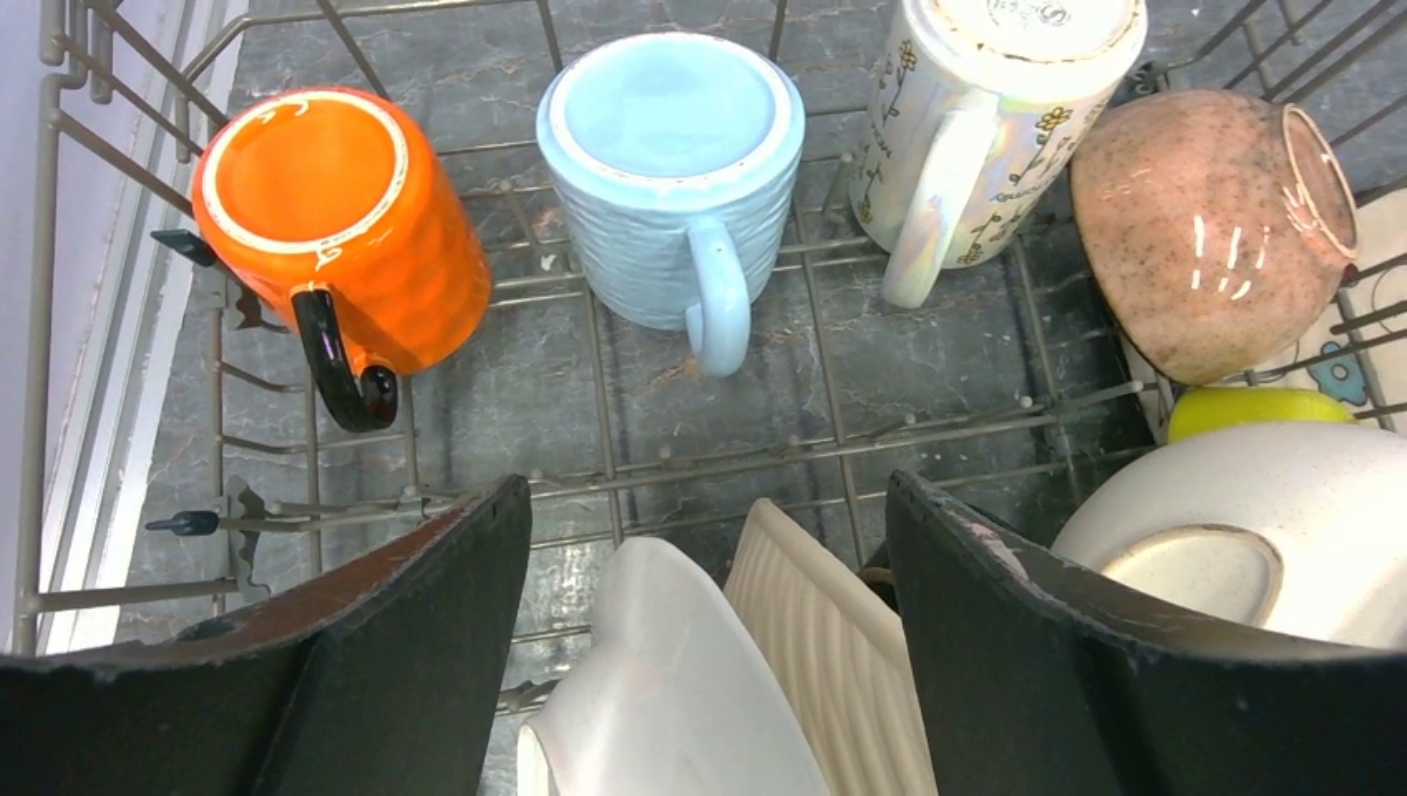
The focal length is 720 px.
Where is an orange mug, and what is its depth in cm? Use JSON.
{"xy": [329, 211], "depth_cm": 25.1}
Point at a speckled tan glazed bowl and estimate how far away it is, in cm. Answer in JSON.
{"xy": [1208, 186], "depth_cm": 26.4}
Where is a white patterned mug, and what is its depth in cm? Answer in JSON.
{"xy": [1004, 70], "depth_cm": 24.0}
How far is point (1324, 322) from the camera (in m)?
0.32
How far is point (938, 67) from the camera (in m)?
0.25
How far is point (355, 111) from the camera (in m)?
0.26
